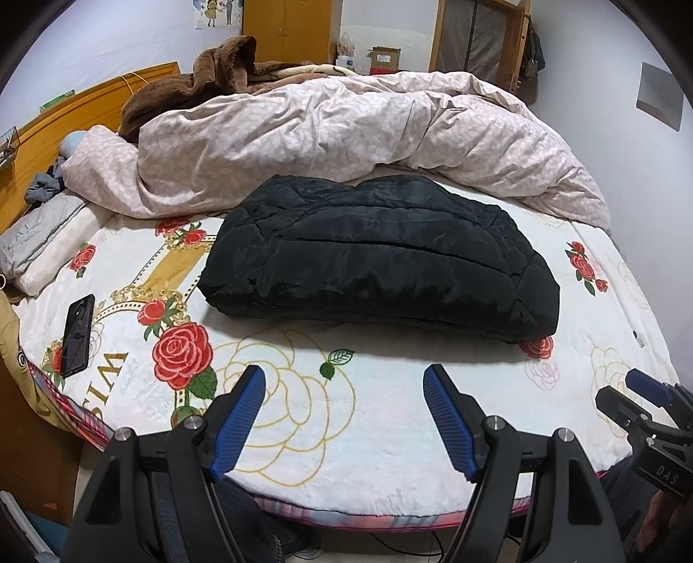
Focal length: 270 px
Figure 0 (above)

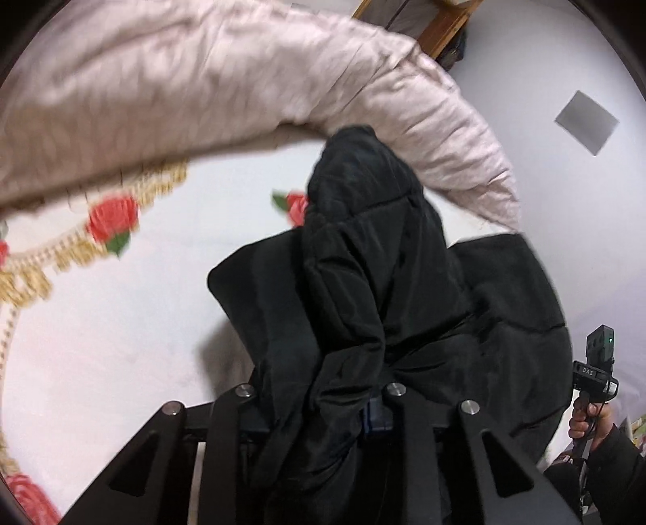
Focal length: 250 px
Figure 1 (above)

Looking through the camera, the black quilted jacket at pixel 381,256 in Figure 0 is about 285 mm away.
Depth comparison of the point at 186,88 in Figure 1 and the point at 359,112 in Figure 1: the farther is the point at 359,112 in Figure 1.
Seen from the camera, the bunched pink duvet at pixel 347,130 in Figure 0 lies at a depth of 487 mm.
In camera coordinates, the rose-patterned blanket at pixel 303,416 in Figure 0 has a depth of 266 mm.
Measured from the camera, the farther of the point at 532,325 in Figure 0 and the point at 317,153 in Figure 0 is the point at 317,153 in Figure 0.
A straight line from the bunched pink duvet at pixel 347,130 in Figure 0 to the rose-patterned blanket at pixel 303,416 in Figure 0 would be 534 mm long.
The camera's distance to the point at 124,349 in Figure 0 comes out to 283 mm.
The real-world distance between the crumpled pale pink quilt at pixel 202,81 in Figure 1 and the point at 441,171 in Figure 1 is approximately 521 mm.
